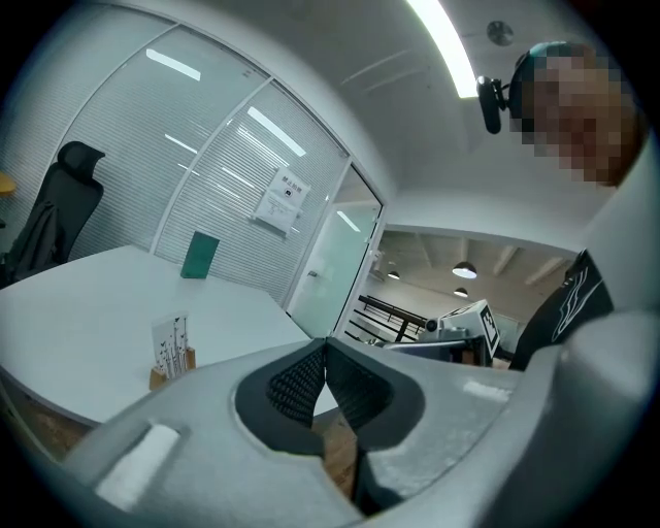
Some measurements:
Question: quick check: the point at (260, 167) or the point at (324, 267) closer to cam? Tell me briefly.
Answer: The point at (260, 167) is in front.

Question: What's the distance from my viewpoint to the point at (261, 307)? Tell me briefly.
Answer: I'd estimate 0.82 meters.

Question: Depth-wise, the point at (292, 286) or the point at (363, 273): which comes first? Tell me briefly.
Answer: The point at (292, 286) is closer.

Question: Give the depth of the point at (317, 215) relative to the camera. Tell me briefly.
Answer: The camera is 1.47 meters from the point at (317, 215).

Question: Could you estimate how far the point at (434, 219) is from the camera? Tell me briefly.
Answer: I'd say 1.80 meters.

Question: In the actual world, the point at (292, 286) is how far from the point at (324, 267)? Tell me briefly.
Answer: That's roughly 0.88 meters.

Question: For the log: distance between the point at (317, 215) and the point at (261, 307)? Tell me briefly.
Answer: Looks like 1.00 meters.

